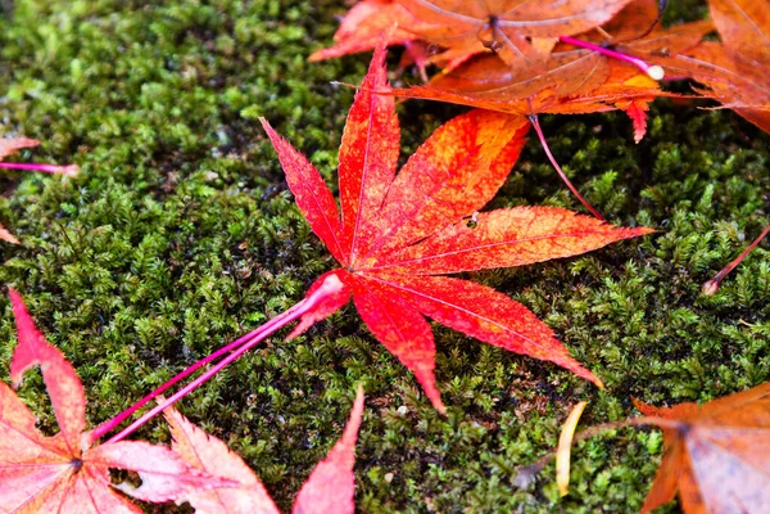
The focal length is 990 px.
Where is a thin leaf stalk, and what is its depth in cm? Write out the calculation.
Position in the image: (217, 368)
Edge pixels: (91, 440), (340, 283)
Apparent span = sqrt((340 - 91)^2 + (440 - 283)^2) = 294 px
Physical span: about 4.0 cm
Depth = focal length * physical span / apparent span = 990 * 4.0 / 294 = 13.5 cm
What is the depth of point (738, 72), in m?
0.15
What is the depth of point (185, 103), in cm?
17.6
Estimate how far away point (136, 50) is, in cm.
18.4
